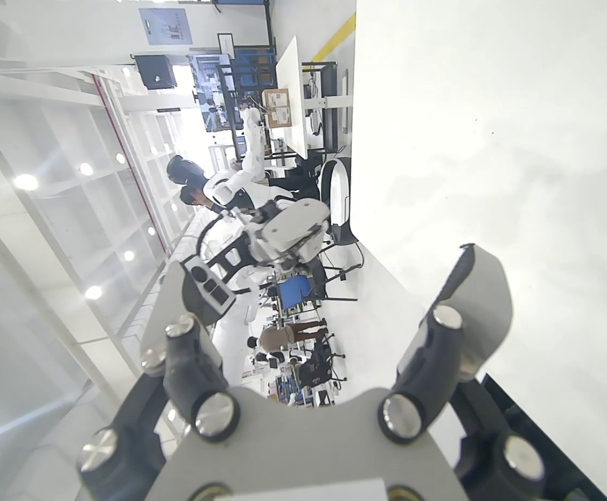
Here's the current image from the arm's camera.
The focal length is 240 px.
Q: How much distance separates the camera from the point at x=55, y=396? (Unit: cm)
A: About 337.8 cm from the camera.
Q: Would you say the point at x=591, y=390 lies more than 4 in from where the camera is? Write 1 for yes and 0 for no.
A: 1
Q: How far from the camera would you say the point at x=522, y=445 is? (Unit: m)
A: 0.059 m, roughly.
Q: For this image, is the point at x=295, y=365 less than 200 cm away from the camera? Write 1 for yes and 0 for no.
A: 0
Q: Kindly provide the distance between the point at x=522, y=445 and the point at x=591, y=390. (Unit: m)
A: Close to 0.231 m.
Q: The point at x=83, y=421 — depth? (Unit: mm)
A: Its depth is about 3593 mm.
